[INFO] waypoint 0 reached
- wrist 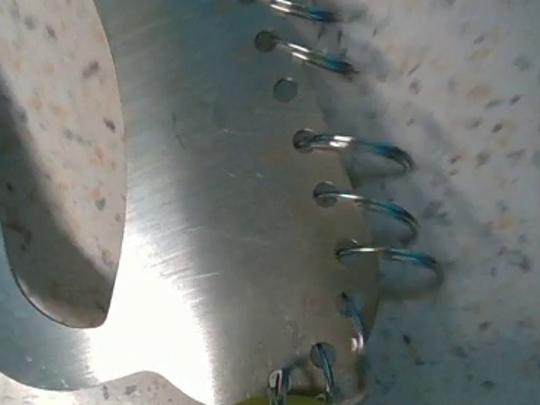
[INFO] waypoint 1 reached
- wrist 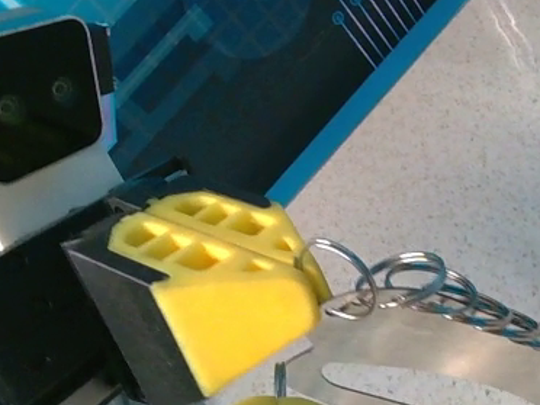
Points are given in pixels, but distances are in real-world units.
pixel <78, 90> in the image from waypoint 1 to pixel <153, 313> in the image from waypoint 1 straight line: 74 mm
